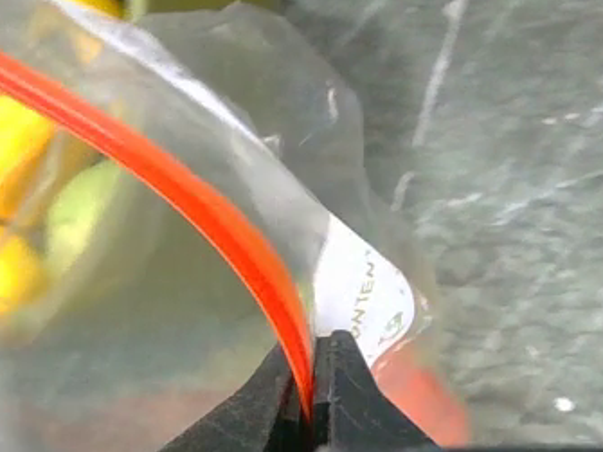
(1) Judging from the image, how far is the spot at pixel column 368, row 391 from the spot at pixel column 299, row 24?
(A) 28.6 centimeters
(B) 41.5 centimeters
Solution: B
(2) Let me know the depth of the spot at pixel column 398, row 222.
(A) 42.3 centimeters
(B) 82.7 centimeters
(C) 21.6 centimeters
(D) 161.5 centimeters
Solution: A
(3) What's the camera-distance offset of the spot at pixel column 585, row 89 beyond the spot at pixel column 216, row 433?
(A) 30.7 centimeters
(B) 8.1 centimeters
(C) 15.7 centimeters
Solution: A
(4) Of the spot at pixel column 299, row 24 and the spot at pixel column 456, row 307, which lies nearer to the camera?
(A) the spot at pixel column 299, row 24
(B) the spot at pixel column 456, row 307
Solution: B
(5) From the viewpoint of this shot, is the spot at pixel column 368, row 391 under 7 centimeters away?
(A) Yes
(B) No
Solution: B
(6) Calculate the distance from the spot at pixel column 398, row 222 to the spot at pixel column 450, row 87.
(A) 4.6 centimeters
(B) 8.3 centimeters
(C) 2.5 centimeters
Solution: B
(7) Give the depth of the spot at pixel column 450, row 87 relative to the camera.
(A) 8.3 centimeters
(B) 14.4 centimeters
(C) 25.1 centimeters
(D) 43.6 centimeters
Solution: D
